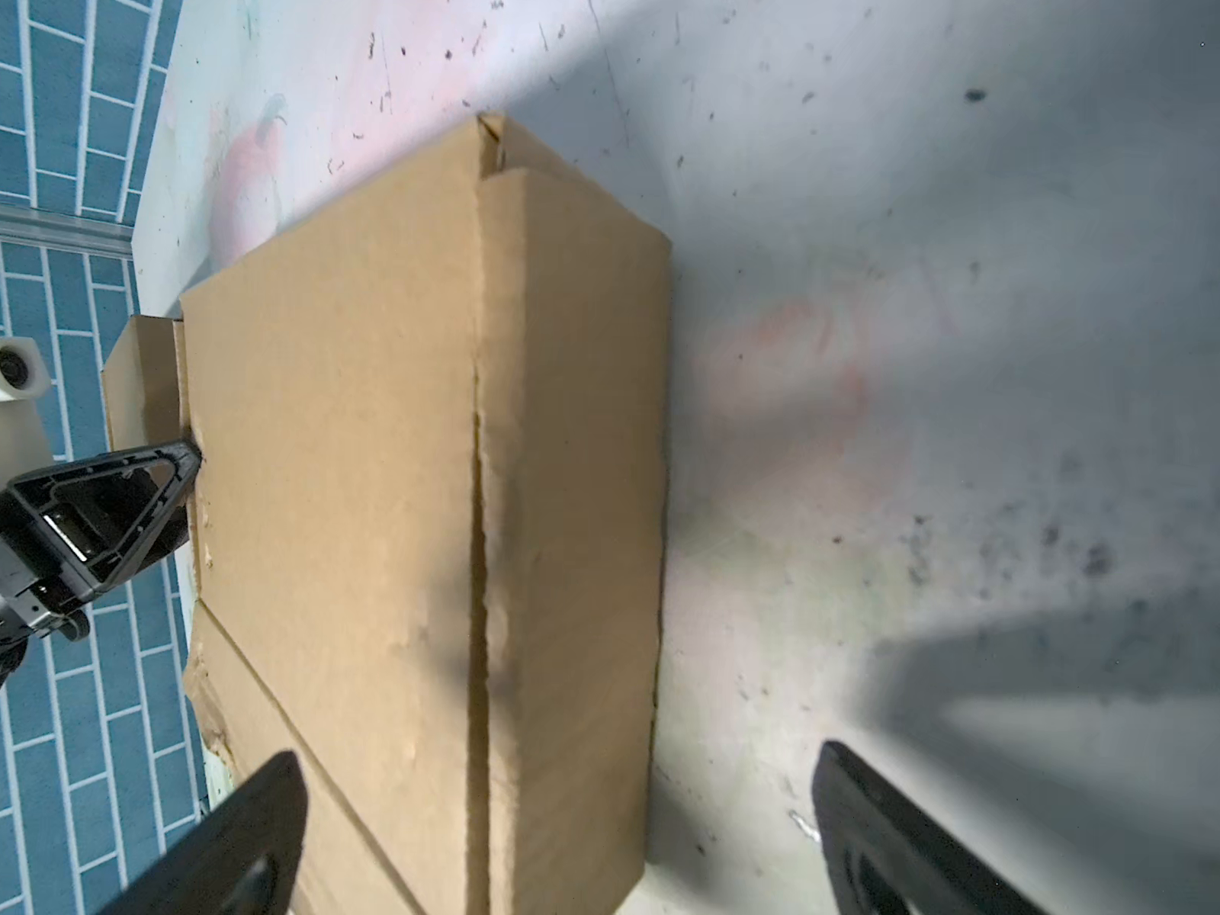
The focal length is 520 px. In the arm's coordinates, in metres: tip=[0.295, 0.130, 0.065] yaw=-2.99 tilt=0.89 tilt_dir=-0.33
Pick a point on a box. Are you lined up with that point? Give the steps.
Box: at (347, 474)
Spot straight below the gripper: (698, 679)
Offset right in the picture ≈ -0.075 m
Offset up in the picture ≈ 0.047 m
Picture right, in the arm's axes = (cos(yaw), sin(yaw)) = (cos(-2.99), sin(-2.99)) = (-0.989, -0.151)
Picture up, in the arm's axes = (-sin(yaw), cos(yaw)) = (0.151, -0.989)
Move = offset right × picture right + offset up × picture up = -0.075 × (-0.989, -0.151) + 0.047 × (0.151, -0.989) = (0.081, -0.035) m
Goal = tip + move = (0.295, 0.130) + (0.081, -0.035) = (0.376, 0.095) m
Distance to move = √(0.081² + (-0.035)²) = 0.088 m
Lined up (within 0.02 m)? 0.088 ≥ 0.02, so no
